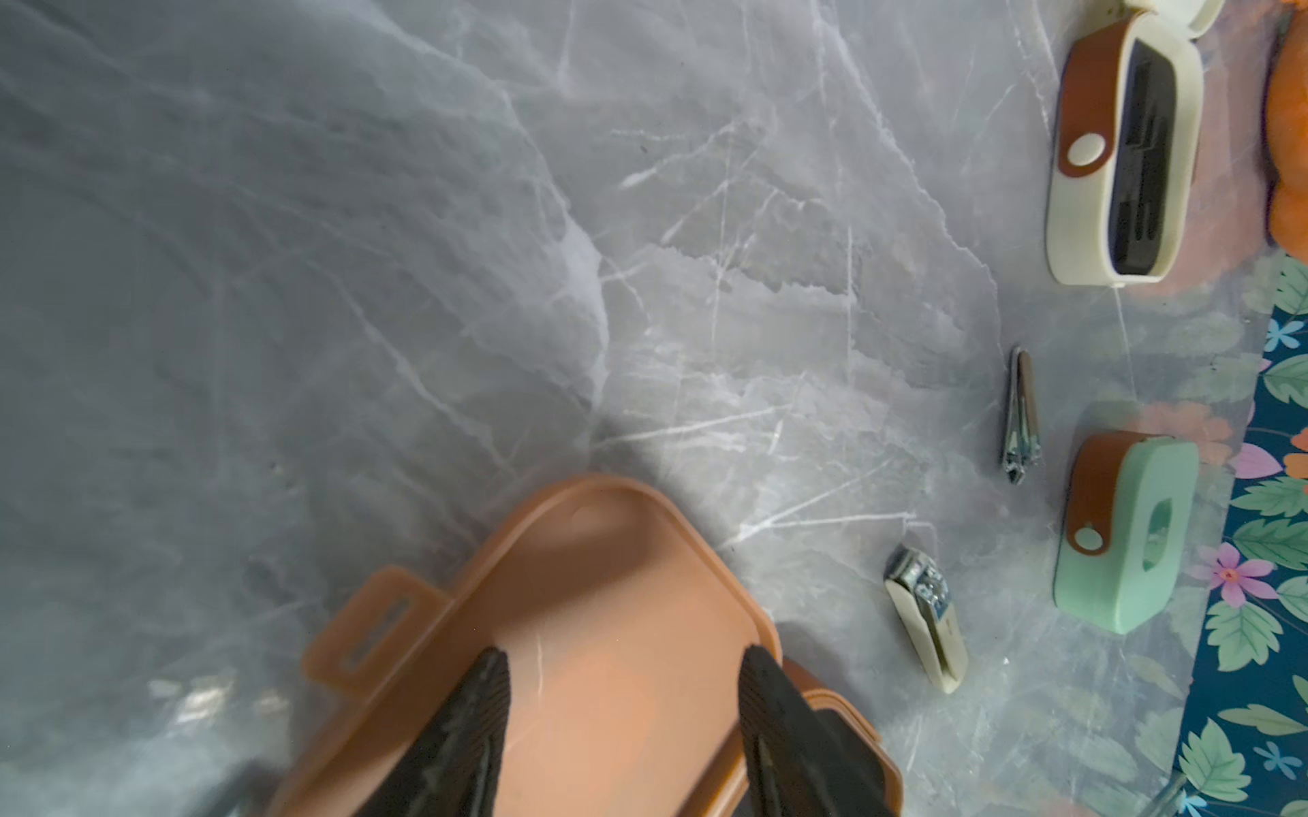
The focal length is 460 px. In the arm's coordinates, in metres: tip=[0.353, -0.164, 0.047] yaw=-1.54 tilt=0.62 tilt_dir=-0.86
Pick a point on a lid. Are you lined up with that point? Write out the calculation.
Lid: at (602, 601)
Spot straight below the gripper: (587, 615)
Error right in the picture ≈ 0.004 m
Error up in the picture ≈ 0.002 m
Picture right, in the arm's axes = (cos(yaw), sin(yaw)) = (cos(-1.54), sin(-1.54)) = (0.031, -1.000)
Picture up, in the arm's axes = (-sin(yaw), cos(yaw)) = (1.000, 0.031)
Move = error right × picture right + error up × picture up = 0.004 × (0.031, -1.000) + 0.002 × (1.000, 0.031) = (0.002, -0.004) m
Target = tip + move = (0.353, -0.164) + (0.002, -0.004) = (0.355, -0.168) m
Length of the move = √(0.002² + (-0.004)²) = 0.004 m
Lined up (within 0.02 m)? 0.004 < 0.02, so yes
